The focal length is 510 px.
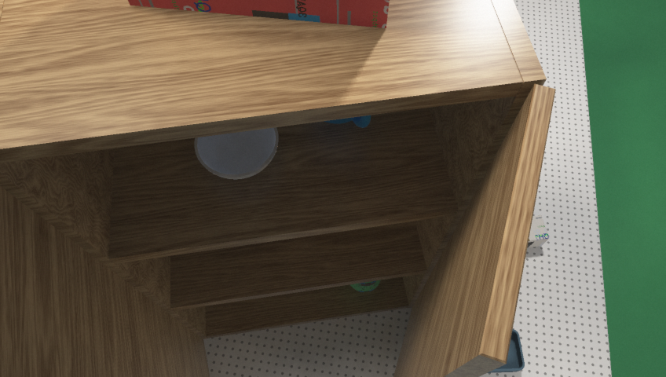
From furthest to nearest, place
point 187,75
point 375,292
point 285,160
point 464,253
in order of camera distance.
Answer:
point 375,292, point 285,160, point 464,253, point 187,75

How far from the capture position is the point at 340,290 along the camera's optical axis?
90.3 centimetres

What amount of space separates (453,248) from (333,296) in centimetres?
41.4

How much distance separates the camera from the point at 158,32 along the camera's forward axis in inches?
14.16

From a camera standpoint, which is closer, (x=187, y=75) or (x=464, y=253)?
(x=187, y=75)

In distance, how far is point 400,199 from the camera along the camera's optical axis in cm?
52.7

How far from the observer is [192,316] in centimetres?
79.3

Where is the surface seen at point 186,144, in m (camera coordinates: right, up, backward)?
(-0.162, 0.048, -0.559)

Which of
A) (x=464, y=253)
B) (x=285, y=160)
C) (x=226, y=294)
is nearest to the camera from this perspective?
(x=464, y=253)

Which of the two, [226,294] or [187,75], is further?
[226,294]

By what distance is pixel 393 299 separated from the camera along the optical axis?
2.936ft

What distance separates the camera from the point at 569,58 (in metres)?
1.154

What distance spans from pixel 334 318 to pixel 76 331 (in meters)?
0.539

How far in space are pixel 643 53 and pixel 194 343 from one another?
85.75 inches

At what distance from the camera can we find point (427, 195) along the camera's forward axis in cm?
52.8

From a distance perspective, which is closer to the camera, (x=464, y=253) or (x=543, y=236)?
(x=464, y=253)

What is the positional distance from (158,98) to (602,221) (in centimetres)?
181.6

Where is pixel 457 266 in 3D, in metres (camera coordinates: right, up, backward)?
(0.111, -0.069, -0.450)

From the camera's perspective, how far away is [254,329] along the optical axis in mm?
876

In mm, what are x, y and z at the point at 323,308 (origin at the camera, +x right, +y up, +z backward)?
(-17, -210, -889)

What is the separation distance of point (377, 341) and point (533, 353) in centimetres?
26.7

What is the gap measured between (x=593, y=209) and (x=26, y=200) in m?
0.954

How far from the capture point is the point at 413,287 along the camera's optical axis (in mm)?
823
